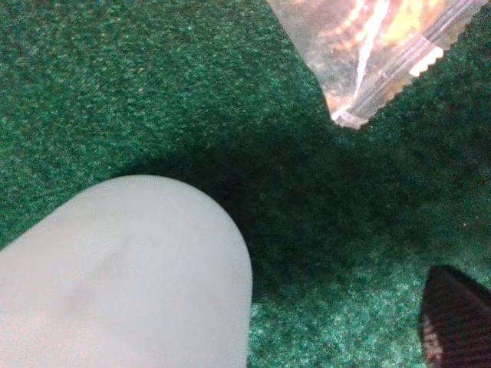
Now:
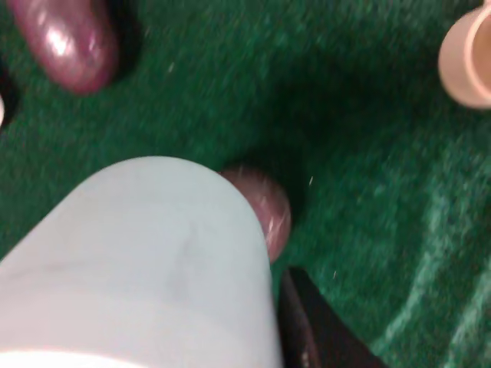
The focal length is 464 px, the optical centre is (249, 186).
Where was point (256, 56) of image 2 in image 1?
out of view
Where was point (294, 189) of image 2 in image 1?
out of view
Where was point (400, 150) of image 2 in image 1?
out of view
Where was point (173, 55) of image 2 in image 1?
out of view
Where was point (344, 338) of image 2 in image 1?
on the gripper
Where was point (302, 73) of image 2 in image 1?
out of view
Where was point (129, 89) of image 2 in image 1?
out of view
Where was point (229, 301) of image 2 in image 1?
moved
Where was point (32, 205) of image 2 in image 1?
out of view
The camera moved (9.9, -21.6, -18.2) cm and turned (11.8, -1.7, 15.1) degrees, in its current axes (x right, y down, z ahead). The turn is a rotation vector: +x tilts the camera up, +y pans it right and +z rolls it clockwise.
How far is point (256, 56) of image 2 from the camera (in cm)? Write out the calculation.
Same point in image 1: out of view, so can't triangulate
Estimated depth ≈ 28.1 cm
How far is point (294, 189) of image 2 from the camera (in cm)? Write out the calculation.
Same point in image 1: out of view, so can't triangulate
Estimated depth ≈ 29.6 cm
